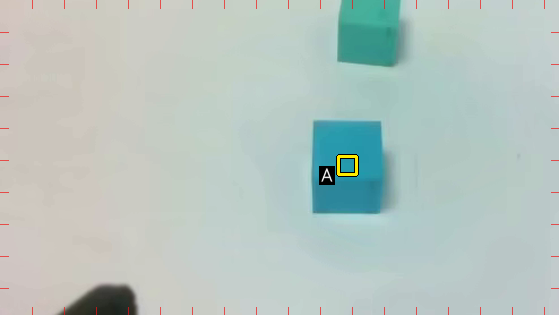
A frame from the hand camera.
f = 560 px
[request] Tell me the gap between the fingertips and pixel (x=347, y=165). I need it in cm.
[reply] 26.1
